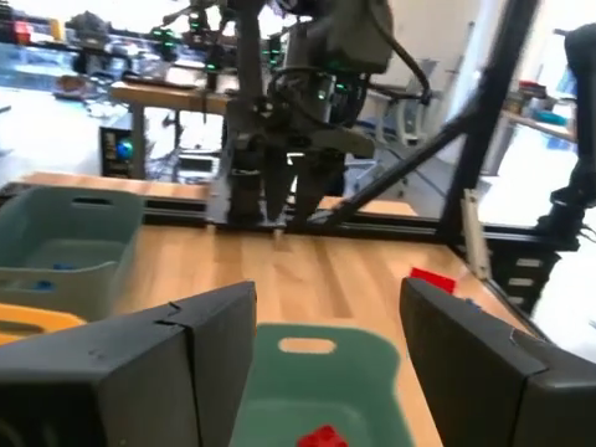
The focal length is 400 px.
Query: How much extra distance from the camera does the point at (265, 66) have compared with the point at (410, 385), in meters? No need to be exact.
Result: The front-to-back separation from the point at (410, 385) back to the point at (265, 66) is 0.21 m.
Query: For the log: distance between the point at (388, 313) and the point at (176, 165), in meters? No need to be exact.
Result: Between the point at (388, 313) and the point at (176, 165), the distance is 2.32 m.
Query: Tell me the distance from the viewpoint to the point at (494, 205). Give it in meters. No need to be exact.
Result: Looking through the camera, the point at (494, 205) is about 3.40 m away.
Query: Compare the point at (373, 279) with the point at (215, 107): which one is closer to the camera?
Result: Weighing the point at (373, 279) against the point at (215, 107) for camera distance, the nearer is the point at (373, 279).
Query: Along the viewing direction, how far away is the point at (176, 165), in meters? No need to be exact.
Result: Measured from the camera, the point at (176, 165) is 2.59 m away.
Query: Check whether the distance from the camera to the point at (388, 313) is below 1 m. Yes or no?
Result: yes
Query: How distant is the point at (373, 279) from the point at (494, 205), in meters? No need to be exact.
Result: Straight-line distance, the point at (494, 205) to the point at (373, 279): 3.23 m.
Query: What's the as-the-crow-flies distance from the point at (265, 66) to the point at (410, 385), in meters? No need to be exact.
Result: Between the point at (265, 66) and the point at (410, 385), the distance is 0.48 m.
